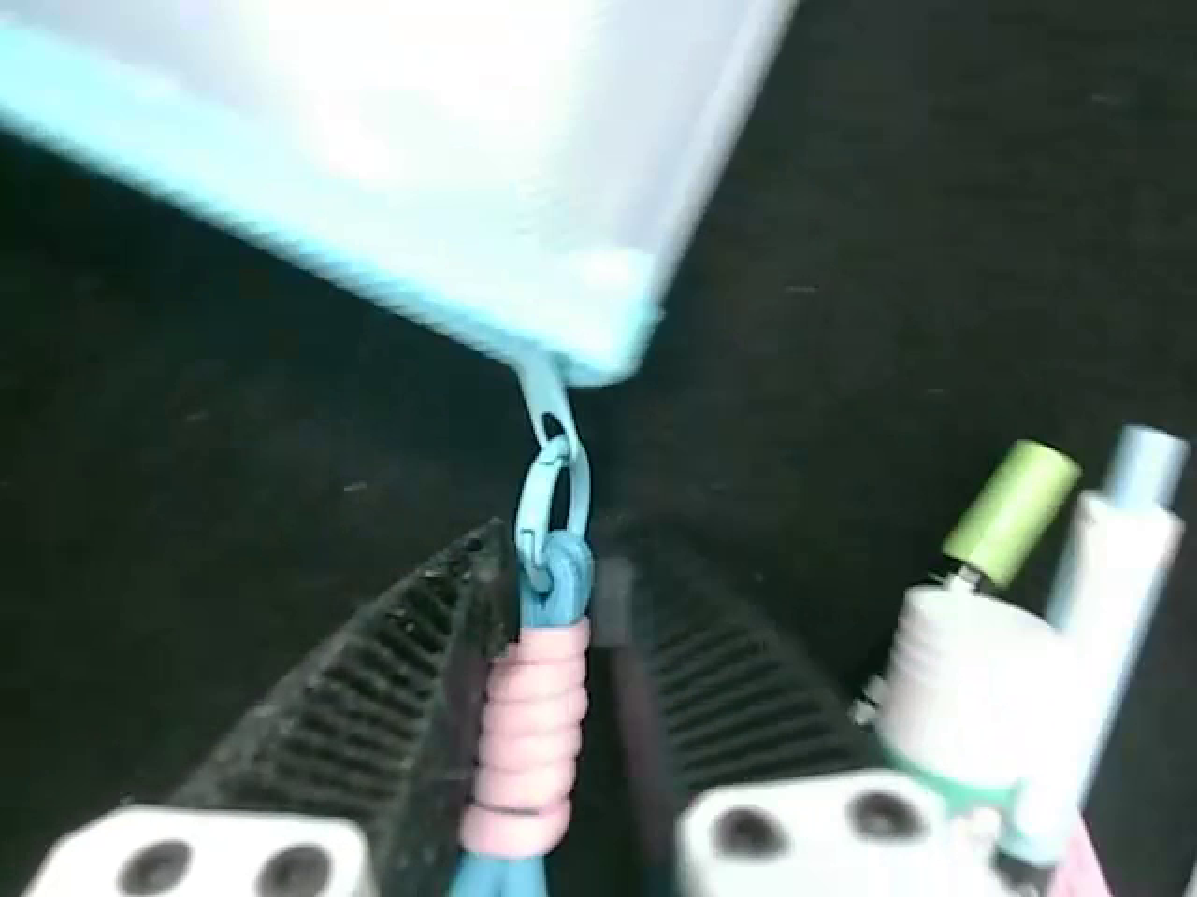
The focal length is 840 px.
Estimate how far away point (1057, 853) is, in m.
0.128
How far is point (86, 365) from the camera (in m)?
0.126
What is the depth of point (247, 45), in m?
0.135
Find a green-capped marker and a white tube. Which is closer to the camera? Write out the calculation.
Green-capped marker: at (1012, 511), depth ~ 14.3 cm
White tube: at (966, 681), depth ~ 12.2 cm
Compare the depths: 12.2 < 14.3
Closer: white tube
